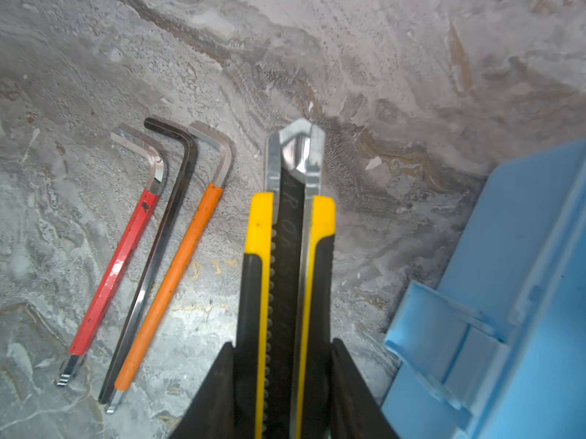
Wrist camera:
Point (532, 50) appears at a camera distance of 7.5 inches.
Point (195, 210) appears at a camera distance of 7.3 inches.
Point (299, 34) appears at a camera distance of 7.4 inches.
